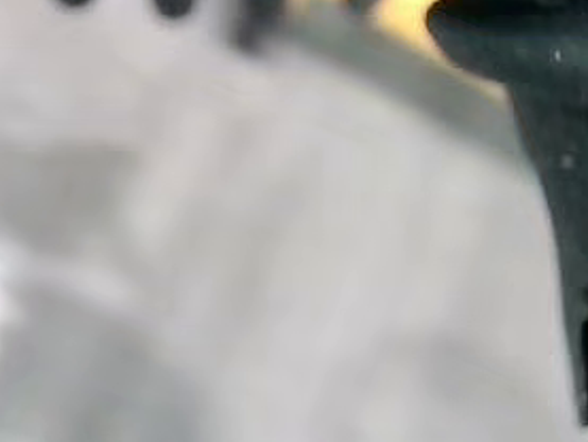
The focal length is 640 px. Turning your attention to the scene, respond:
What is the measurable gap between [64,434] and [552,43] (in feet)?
1.710

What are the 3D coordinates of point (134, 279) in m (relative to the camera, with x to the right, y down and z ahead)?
(-0.138, 0.051, 0.551)

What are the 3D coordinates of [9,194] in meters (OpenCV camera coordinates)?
(-0.248, -0.021, 0.531)

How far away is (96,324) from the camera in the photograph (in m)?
0.532

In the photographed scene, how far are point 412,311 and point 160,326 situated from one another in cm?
23.6

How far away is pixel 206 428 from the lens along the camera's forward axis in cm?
54.6

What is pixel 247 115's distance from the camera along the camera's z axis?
61.9cm

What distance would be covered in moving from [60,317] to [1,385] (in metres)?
0.067

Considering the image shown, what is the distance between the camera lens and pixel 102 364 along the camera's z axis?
0.527m

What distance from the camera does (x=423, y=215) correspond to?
25.87 inches

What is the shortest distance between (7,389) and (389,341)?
0.333 metres

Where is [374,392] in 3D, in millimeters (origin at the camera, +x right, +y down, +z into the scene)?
(67, 147, 602)

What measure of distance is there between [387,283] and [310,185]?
0.373 ft

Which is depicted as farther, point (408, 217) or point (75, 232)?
point (408, 217)

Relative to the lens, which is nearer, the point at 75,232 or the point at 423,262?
the point at 75,232

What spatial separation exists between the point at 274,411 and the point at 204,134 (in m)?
0.251

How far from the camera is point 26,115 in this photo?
21.78 inches

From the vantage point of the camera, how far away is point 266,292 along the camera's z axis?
588mm

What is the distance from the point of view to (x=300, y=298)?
59.7 centimetres

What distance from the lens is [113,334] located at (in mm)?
535
